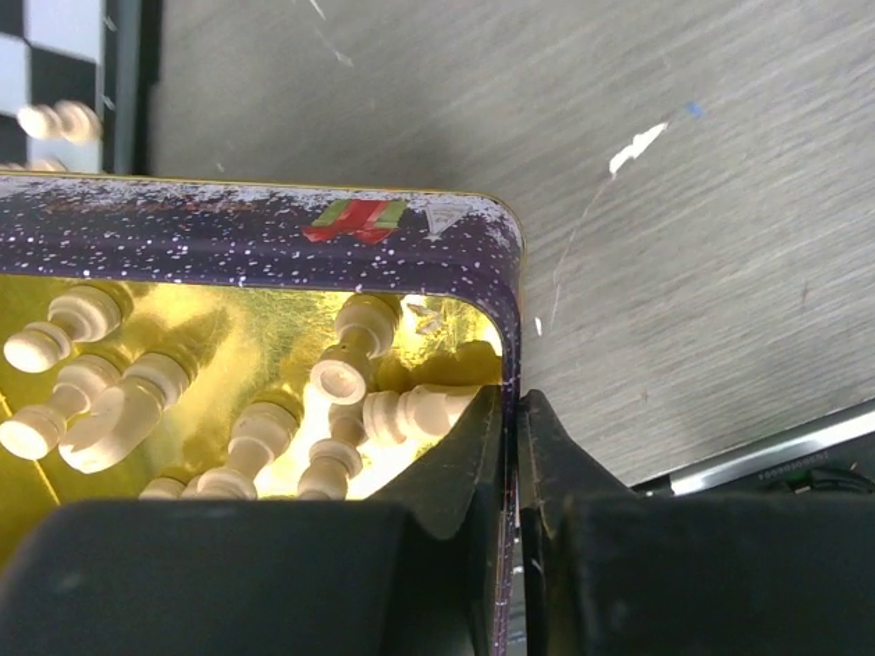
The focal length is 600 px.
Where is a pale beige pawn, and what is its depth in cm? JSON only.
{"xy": [82, 312], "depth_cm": 16.4}
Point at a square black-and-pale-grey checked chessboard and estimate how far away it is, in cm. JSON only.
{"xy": [29, 41], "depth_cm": 25.0}
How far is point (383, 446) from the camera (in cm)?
17.9
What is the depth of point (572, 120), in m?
0.253
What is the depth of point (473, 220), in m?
0.129
